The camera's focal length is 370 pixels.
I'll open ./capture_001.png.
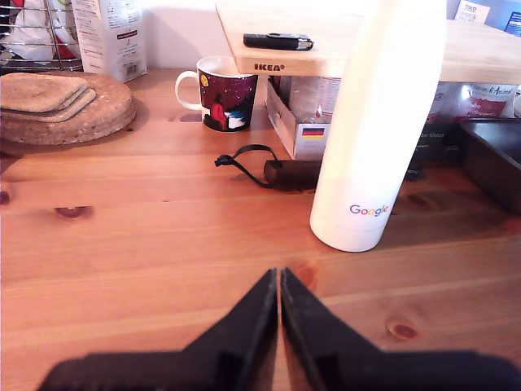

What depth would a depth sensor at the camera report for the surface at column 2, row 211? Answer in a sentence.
Its depth is about 34 cm.
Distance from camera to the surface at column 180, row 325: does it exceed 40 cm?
No.
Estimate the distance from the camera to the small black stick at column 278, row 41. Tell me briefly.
About 36 cm.
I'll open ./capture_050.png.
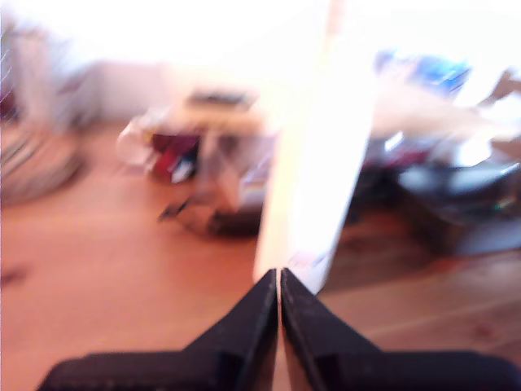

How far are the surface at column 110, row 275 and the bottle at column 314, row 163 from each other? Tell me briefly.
Roughly 22 cm.
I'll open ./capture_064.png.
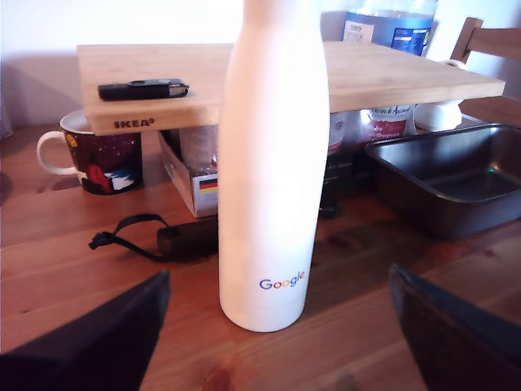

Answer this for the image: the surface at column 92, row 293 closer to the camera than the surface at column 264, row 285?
No.
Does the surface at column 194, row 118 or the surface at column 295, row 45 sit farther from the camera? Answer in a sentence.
It would be the surface at column 194, row 118.
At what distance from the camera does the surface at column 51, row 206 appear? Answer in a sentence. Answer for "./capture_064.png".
The surface at column 51, row 206 sits about 41 cm away.
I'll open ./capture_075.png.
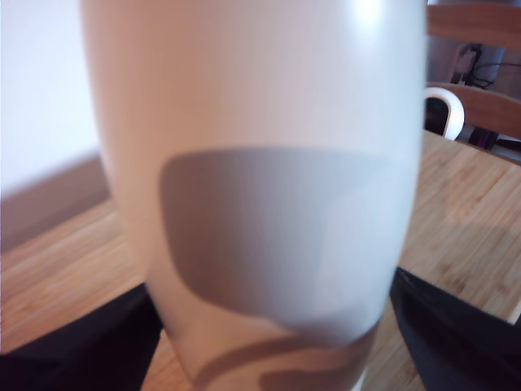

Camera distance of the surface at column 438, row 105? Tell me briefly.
Approximately 48 cm.
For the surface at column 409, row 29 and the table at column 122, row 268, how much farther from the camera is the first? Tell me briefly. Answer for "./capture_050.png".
by 36 cm
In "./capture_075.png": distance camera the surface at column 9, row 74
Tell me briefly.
Roughly 32 cm from the viewpoint.
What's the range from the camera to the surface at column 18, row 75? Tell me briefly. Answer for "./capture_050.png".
Roughly 57 cm.
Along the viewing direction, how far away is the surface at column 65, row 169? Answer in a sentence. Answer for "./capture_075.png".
The depth is 40 cm.
